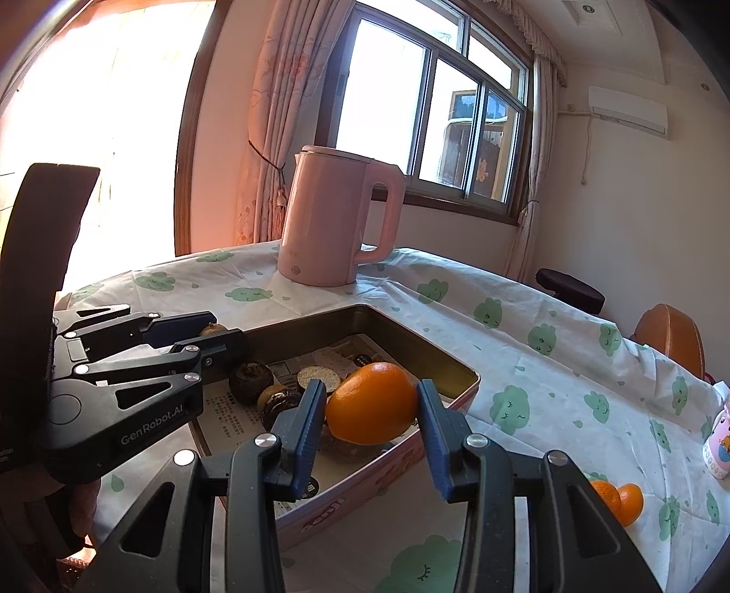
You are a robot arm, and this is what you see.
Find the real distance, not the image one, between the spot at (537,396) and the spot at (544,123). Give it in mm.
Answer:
Best guess: 2363 mm.
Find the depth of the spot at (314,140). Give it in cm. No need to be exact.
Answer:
That's 98 cm.
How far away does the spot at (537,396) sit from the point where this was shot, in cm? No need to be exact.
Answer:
It's 26 cm away.
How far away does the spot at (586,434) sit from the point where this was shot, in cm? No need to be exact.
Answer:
The spot at (586,434) sits about 20 cm away.
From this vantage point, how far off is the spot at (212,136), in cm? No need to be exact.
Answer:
Approximately 74 cm.
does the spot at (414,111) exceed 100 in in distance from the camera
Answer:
No.
